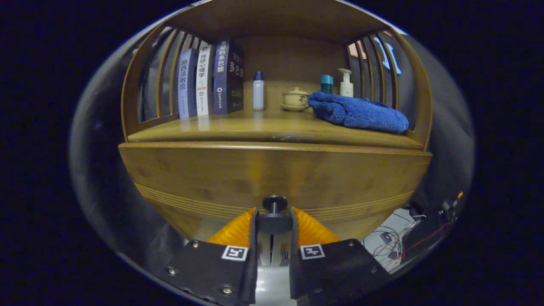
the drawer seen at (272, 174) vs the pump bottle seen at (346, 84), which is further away Farther: the pump bottle
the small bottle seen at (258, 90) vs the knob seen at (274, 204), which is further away Farther: the small bottle
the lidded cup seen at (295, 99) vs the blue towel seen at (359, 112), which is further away Farther: the lidded cup
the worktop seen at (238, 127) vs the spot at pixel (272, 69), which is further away Farther: the spot at pixel (272, 69)
